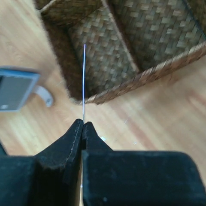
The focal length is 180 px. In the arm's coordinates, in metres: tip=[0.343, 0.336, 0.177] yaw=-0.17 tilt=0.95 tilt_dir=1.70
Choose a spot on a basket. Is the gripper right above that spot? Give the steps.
Basket: pixel (151, 38)
Where the gripper would land: (126, 113)
Error right in the image ≈ 0.039 m
Error up in the image ≈ 0.113 m
Image right, in the arm's axes = (cos(yaw), sin(yaw)) = (cos(-0.17), sin(-0.17)) = (0.986, -0.169)
Image up, in the arm's axes = (-sin(yaw), cos(yaw)) = (0.169, 0.986)
Move = error right × image right + error up × image up = 0.039 × (0.986, -0.169) + 0.113 × (0.169, 0.986) = (0.058, 0.105) m
Goal = tip + move = (0.343, 0.336) + (0.058, 0.105) = (0.401, 0.441) m
Distance to move = √(0.058² + 0.105²) = 0.120 m
Lined up (within 0.02 m)? 0.120 ≥ 0.02, so no
